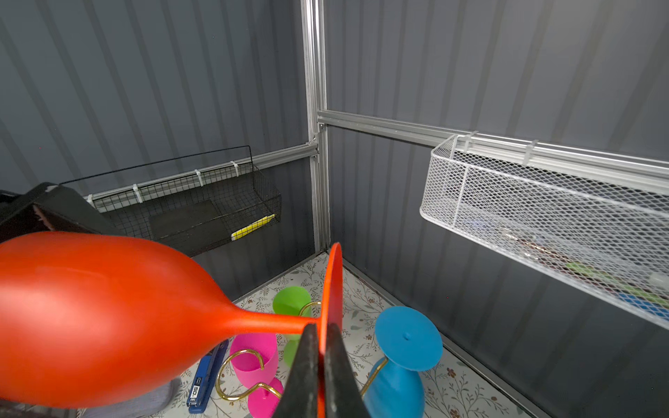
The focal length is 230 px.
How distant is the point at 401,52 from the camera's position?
19.11 inches

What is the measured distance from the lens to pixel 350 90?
626 millimetres

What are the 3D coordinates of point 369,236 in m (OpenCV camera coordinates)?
(0.149, 0.097, 0.743)

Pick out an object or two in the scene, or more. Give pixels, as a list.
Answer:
- blue glass (399, 379)

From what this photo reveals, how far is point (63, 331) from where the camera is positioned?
0.095m

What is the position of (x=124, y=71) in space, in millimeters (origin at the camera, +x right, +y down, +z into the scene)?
(-376, -235, 444)

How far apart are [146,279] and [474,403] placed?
2.082 feet

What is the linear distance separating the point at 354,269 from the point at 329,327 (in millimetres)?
754

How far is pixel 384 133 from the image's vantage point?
1.801 feet

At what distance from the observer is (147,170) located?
51.4 cm

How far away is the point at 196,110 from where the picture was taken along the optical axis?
0.539 m

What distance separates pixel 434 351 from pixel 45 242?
0.330 metres

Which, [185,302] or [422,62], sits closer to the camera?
[185,302]

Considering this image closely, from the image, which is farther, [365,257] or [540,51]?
[365,257]

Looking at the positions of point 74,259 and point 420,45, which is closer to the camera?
point 74,259

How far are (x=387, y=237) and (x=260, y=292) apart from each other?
425 mm

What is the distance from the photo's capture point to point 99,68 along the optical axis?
423mm

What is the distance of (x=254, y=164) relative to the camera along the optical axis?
0.649 metres
